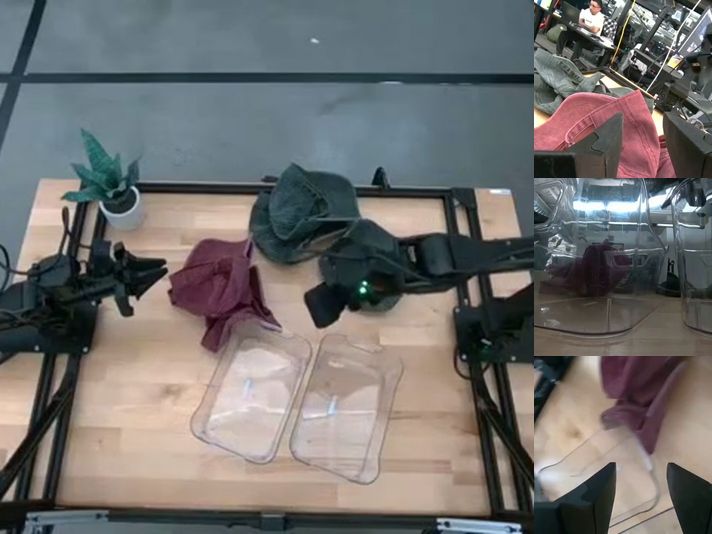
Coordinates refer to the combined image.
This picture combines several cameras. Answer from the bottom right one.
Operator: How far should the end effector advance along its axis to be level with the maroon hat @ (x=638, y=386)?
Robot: 19.1 centimetres
